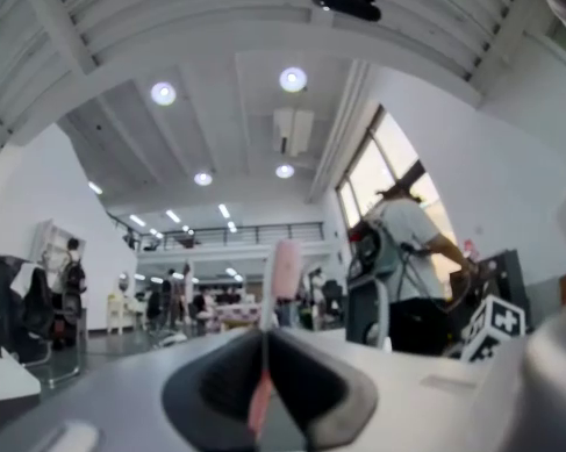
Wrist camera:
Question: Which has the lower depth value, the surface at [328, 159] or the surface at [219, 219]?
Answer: surface at [328, 159]

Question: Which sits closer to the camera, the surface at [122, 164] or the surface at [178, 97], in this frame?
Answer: surface at [178, 97]

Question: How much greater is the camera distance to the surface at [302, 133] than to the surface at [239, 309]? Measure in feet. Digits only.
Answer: 10.1

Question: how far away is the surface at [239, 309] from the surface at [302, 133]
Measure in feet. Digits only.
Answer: 15.4

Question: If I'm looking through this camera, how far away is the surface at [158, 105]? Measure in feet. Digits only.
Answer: 12.0

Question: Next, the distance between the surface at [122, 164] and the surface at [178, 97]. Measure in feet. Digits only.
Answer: 10.6

